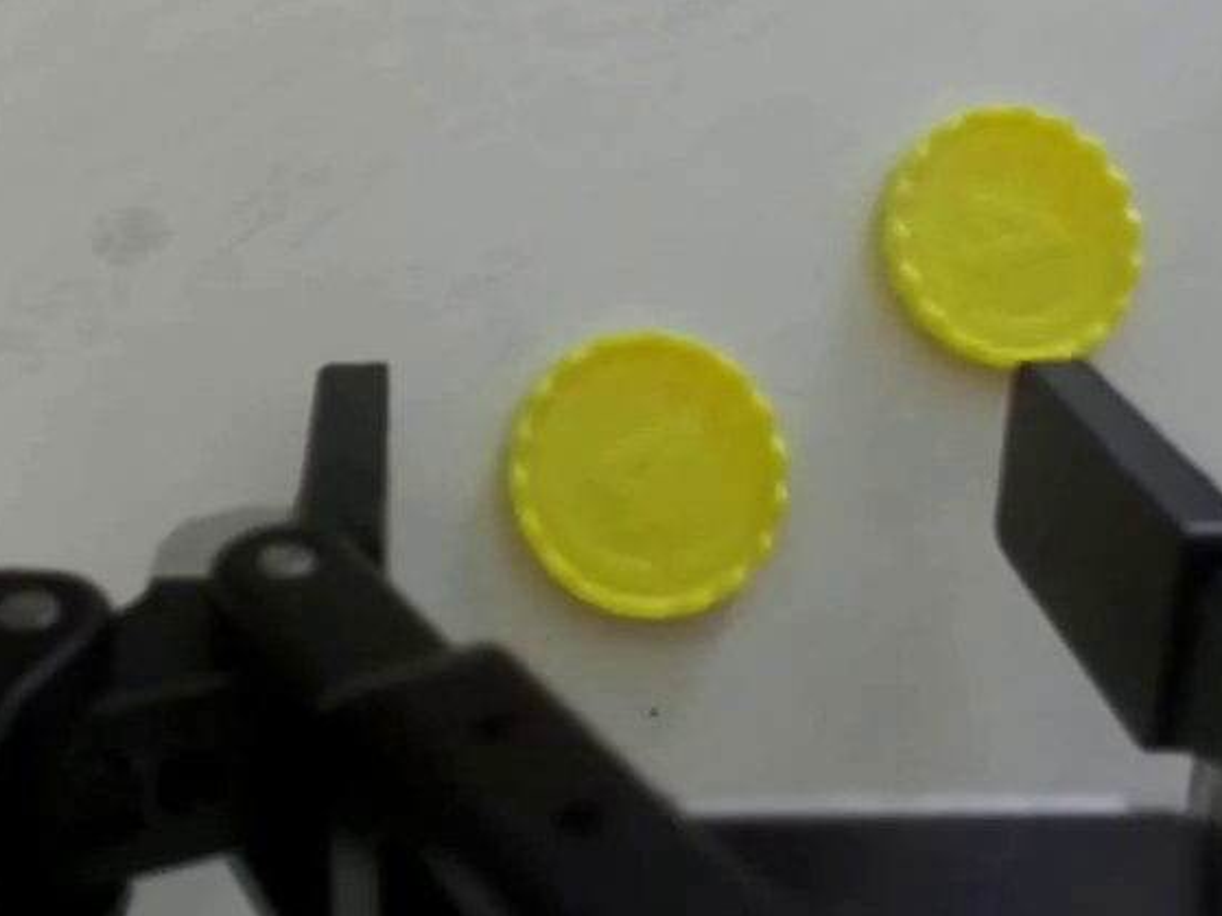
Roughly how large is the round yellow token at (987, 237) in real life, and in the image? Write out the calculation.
True span ~ 3.3 cm
Opposite edges: (879, 237), (1140, 237)
Span in pixels = 1140 - 879 = 261 px
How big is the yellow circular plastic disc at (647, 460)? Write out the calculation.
True span ~ 3.2 cm
Opposite edges: (647, 333), (647, 617)
Span in pixels = 617 - 333 = 284 px
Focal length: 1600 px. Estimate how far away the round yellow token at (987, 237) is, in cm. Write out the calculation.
Depth = focal length * true span / span in pixels = 1600 * 3.3 / 261 = 20.2 cm
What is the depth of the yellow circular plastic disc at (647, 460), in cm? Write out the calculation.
Depth = focal length * true span / span in pixels = 1600 * 3.2 / 284 = 18.0 cm
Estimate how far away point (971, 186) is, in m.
0.195
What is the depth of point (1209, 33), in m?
0.205
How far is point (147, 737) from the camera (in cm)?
11.4
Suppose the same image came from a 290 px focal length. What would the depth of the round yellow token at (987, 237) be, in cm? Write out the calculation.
Depth = focal length * true span / span in pixels = 290 * 3.3 / 261 = 3.7 cm
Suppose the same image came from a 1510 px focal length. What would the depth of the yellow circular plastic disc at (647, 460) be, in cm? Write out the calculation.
Depth = focal length * true span / span in pixels = 1510 * 3.2 / 284 = 17.0 cm
